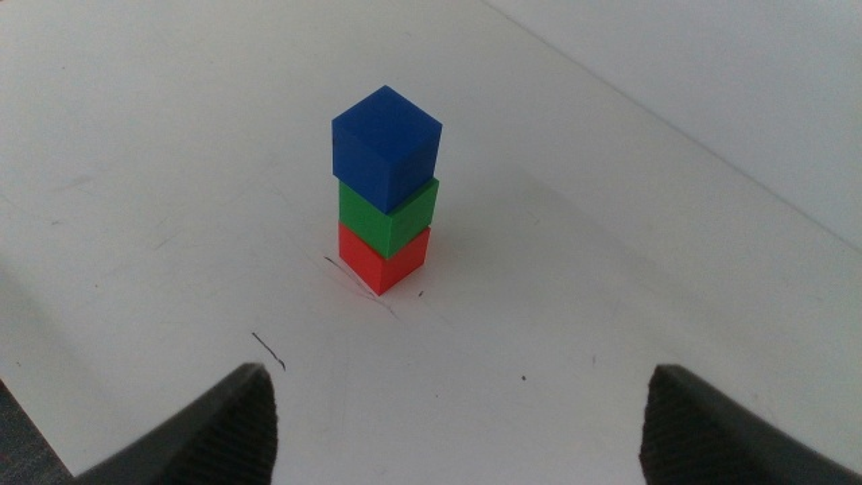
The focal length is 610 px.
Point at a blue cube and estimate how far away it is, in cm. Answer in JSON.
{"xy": [384, 130], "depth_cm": 37.4}
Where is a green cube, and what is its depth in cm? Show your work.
Location: (387, 231)
Edge pixels: (341, 221), (431, 217)
Size in pixels = √((431 − 341)² + (221 − 217)²) = 90 px
Real size ≈ 6.7 cm
Depth = focal length × real size ÷ size in pixels = 610 × 6.7 ÷ 90 = 45.4 cm
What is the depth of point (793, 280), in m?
0.540
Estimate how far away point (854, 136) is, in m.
0.526
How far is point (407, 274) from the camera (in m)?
0.492
